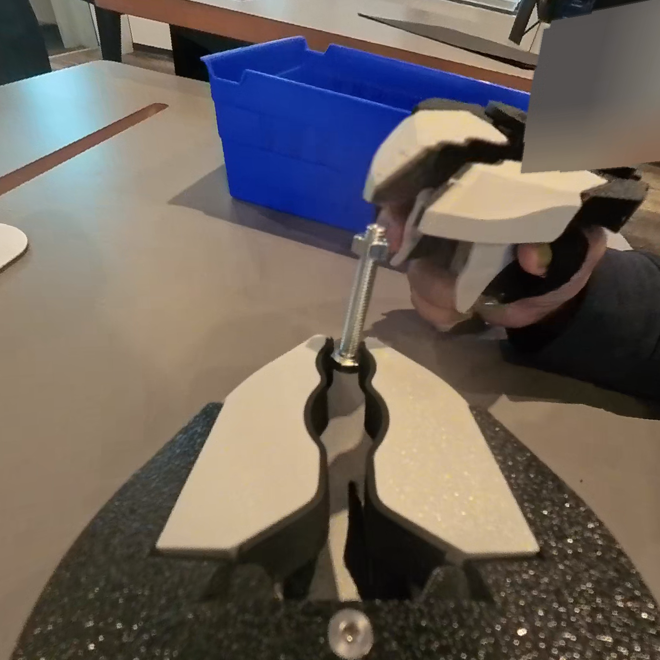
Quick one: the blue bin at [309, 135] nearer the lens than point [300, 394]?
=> no
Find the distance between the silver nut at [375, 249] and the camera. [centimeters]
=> approximately 10.7 centimeters
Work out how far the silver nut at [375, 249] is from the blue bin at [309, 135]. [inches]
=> approximately 9.6 inches
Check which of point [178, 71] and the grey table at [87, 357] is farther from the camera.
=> point [178, 71]
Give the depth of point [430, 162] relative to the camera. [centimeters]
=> approximately 12.6 centimeters
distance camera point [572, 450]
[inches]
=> approximately 8.1 inches
